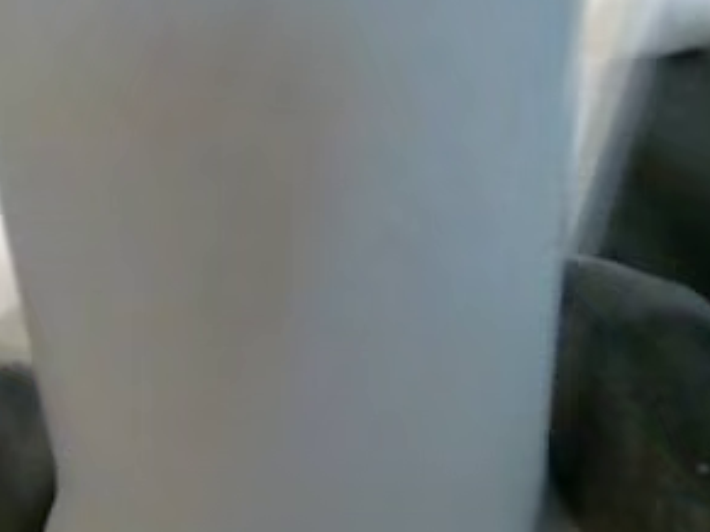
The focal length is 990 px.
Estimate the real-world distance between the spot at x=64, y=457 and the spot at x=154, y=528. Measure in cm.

Roughly 0.9 cm.

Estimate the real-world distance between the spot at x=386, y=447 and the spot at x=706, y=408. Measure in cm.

Roughly 2.1 cm.

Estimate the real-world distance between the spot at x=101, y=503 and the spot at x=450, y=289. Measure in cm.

Roughly 2.7 cm.

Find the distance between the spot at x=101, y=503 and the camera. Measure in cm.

It's roughly 6.5 cm from the lens.

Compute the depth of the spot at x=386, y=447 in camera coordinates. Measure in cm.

Maybe 6.2 cm.

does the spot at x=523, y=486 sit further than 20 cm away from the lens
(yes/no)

No.

